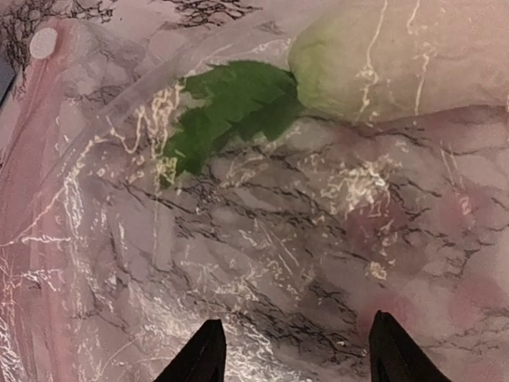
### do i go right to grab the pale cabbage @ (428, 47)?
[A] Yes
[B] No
A

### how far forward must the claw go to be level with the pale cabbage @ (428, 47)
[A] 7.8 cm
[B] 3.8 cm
B

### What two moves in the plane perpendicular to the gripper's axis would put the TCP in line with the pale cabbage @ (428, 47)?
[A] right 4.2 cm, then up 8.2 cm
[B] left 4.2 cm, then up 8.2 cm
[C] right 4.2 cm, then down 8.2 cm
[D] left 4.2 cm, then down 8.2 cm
A

